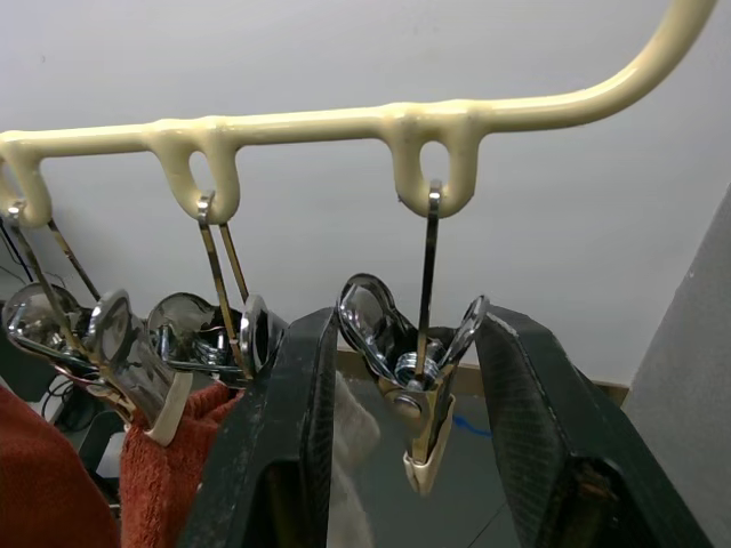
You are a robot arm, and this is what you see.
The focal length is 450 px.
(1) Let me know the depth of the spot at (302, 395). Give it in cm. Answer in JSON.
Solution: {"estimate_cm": 6.8}
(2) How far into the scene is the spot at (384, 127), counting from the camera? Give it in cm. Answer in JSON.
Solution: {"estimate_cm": 8.1}
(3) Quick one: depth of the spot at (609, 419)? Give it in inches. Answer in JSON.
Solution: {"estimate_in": 2.5}
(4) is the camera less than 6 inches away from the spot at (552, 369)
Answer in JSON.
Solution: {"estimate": true}
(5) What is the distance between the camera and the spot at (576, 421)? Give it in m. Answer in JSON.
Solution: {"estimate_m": 0.063}
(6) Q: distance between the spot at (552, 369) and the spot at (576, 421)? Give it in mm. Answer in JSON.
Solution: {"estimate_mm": 10}
